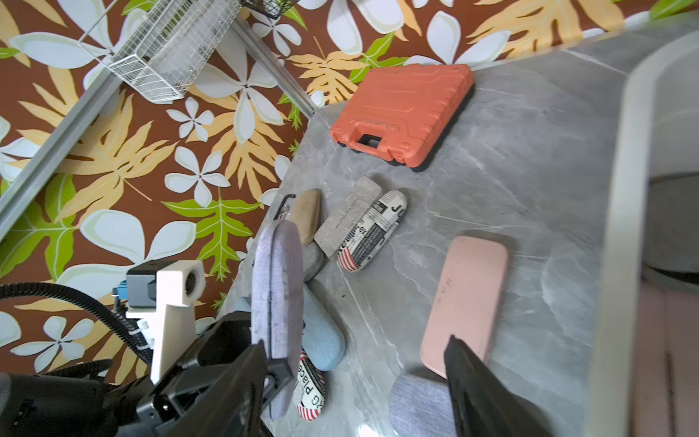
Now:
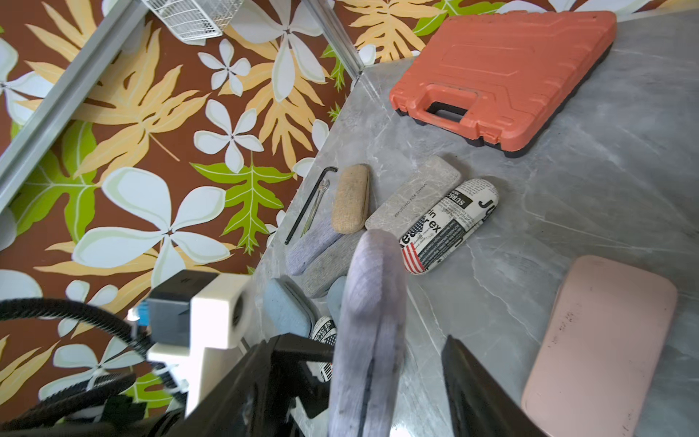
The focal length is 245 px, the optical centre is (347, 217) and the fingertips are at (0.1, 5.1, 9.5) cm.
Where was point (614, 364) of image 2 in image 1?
[472, 309]
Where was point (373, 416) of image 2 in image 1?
[276, 331]
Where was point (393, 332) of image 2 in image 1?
[280, 273]
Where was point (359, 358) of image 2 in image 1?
[262, 291]
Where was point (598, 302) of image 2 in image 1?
[463, 267]
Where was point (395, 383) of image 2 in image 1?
[288, 309]
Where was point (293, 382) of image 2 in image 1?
[240, 345]
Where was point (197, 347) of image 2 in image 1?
[161, 305]
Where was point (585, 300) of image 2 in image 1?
[456, 268]
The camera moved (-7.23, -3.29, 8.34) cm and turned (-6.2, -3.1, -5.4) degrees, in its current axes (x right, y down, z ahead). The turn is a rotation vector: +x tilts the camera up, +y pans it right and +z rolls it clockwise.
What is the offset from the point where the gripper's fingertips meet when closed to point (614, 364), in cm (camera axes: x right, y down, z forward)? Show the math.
Match in image 1: (472, 309)
Lens distortion: small
Corrected for the turn = (472, 309) rotated by (6.2, 3.1, 5.4) degrees = (476, 294)
Disparity in x = 476 - 614 = -138 px
Pixels from centre = 476 - 347 = 129 px
Depth = (focal length * move right - pixels from centre * move ahead) / disparity = (245 * (-7.23) - 129 * 8.34) / (-138) = (-1771.35 - 1075.86) / (-138) = -2847.21 / (-138) = 20.6 cm
Right of the camera ~ 22.5 cm
Down from the camera ~ 11.5 cm
Offset = (right, down, depth) - fingertips = (22.5, 11.5, 20.6) - (0.1, 5.1, 9.5) = (22.4, 6.4, 11.1) cm
If I closed now, would that point be between the fingertips? no
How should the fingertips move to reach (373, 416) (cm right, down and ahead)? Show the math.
Match in image 1: (276, 331)
Lens distortion: small
Corrected for the turn = (276, 331) rotated by (6.2, 3.1, 5.4) degrees = (284, 293)
Disparity in y = 293 - 416 = -123 px
Pixels from centre = 293 - 217 = 76 px
Depth = (focal length * move down - pixels from centre * move ahead) / disparity = (245 * (-3.29) - 76 * 8.34) / (-123) = (-806.05 - 633.84) / (-123) = -1439.89 / (-123) = 11.7 cm
Right of the camera ~ 1.2 cm
Down from the camera ~ 8.8 cm
Offset = (right, down, depth) - fingertips = (1.2, 8.8, 11.7) - (0.1, 5.1, 9.5) = (1.1, 3.7, 2.2) cm
If I closed now, would that point be between the fingertips? no
